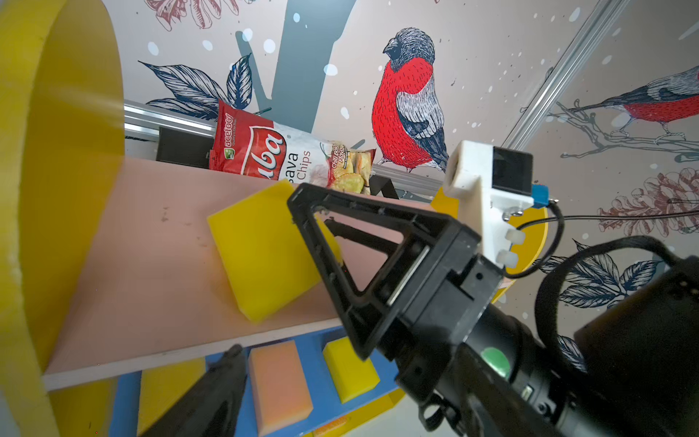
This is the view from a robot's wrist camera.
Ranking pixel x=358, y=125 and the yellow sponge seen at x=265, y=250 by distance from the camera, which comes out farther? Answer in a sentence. Pixel x=358, y=125 is deeper.
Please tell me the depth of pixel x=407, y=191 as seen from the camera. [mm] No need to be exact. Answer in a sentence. Its depth is about 580 mm.
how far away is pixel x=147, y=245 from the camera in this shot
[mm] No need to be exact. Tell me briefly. About 178 mm.
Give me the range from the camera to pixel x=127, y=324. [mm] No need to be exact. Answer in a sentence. That's 135 mm.
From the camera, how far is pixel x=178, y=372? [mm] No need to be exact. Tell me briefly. Approximately 324 mm.
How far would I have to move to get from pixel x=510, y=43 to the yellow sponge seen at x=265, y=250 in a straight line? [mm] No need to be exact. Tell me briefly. ~663 mm
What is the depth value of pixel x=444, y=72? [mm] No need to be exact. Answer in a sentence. The depth is 515 mm.
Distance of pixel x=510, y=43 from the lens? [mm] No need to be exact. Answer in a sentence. The camera is 538 mm from pixel x=510, y=43.
